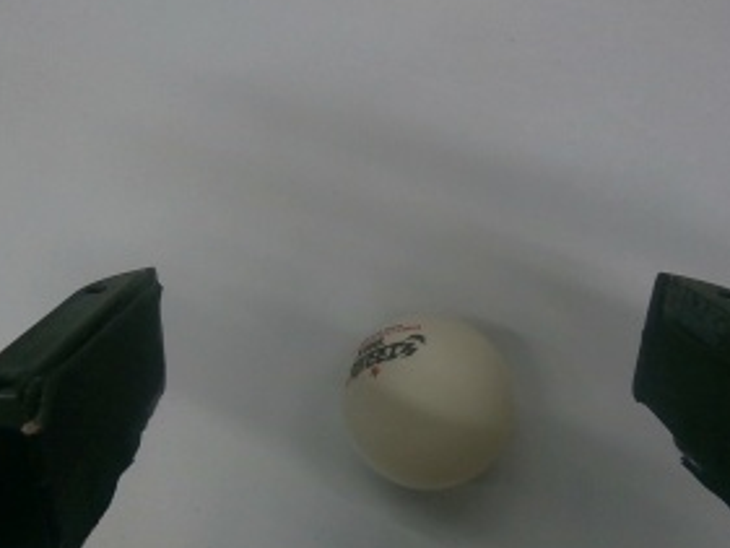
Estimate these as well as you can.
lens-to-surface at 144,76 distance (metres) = 0.202
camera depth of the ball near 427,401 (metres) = 0.120
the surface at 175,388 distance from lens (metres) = 0.163
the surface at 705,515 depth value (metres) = 0.145
